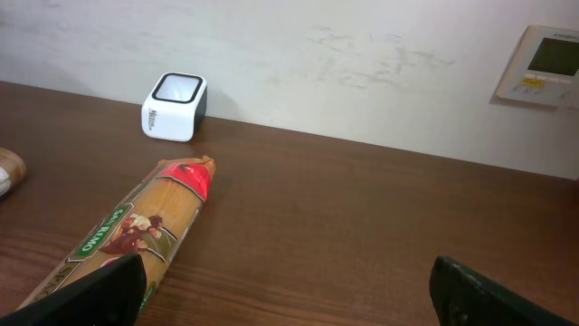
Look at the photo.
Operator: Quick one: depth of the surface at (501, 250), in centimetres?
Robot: 38.5
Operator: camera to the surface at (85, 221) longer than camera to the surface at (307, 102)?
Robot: No
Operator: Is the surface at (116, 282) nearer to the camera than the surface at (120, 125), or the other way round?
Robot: surface at (116, 282)
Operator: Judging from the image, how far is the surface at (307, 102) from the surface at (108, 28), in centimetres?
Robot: 42.2
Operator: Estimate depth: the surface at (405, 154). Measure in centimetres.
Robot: 60.9
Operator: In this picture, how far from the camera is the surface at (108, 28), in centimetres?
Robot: 57.6
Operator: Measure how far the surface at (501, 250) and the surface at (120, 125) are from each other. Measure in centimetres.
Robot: 64.0
